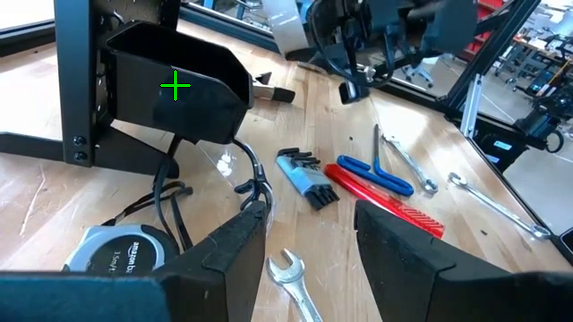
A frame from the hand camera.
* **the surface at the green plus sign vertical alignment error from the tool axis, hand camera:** up 3.9 centimeters
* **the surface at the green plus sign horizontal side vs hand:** left
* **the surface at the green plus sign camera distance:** 19.4 centimeters
